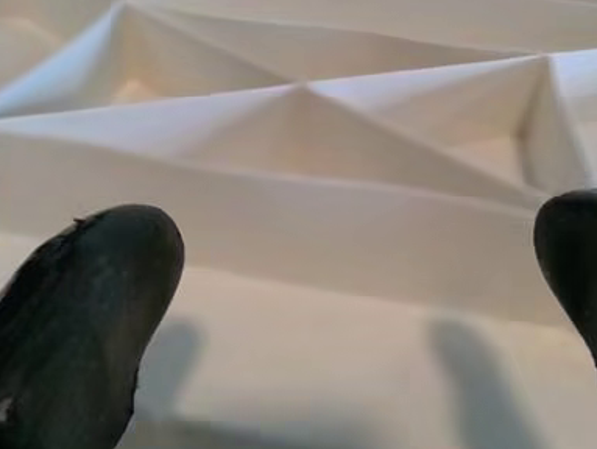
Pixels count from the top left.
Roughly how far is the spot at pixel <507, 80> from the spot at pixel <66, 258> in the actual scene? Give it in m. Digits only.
0.181
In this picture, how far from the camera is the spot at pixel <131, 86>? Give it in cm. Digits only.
25.2
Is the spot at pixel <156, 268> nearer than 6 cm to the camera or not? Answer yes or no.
no
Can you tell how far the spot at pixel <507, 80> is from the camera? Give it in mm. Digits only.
217
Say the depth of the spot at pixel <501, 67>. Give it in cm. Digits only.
21.2
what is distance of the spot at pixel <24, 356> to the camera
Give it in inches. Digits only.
2.5
